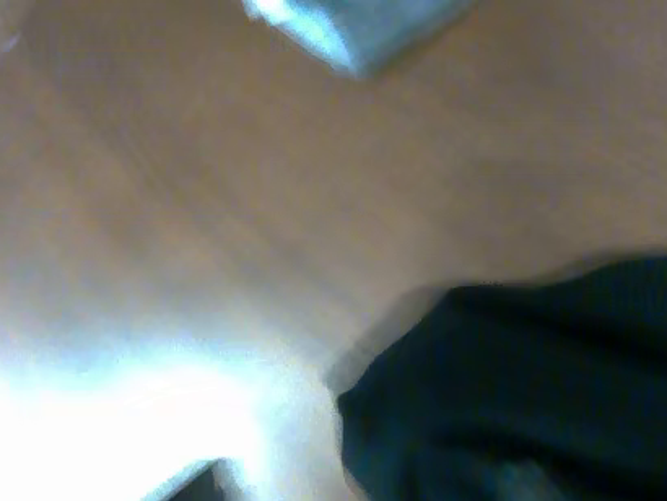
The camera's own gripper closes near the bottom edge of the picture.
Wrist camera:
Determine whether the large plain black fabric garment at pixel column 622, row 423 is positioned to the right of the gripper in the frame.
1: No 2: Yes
2
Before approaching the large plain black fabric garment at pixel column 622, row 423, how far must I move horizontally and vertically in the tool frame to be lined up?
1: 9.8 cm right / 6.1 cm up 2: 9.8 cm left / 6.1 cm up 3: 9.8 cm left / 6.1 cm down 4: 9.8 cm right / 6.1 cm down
4
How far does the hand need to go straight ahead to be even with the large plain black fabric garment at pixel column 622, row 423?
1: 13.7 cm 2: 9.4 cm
2
